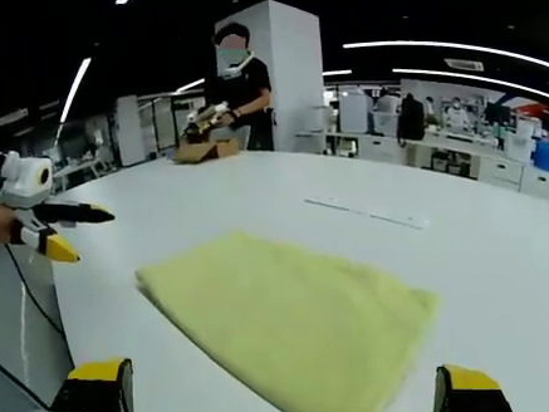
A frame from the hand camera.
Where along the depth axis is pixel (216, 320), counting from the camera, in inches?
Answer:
Somewhere near 10.8 inches.
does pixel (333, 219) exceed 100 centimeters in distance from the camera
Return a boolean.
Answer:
false
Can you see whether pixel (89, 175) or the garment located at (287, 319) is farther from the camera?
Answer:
Pixel (89, 175) lies farther out.
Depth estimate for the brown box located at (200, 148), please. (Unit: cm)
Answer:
I'd estimate 139.7 centimeters.
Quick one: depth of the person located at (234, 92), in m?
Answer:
I'd say 1.631 meters.
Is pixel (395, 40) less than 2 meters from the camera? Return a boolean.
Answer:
false
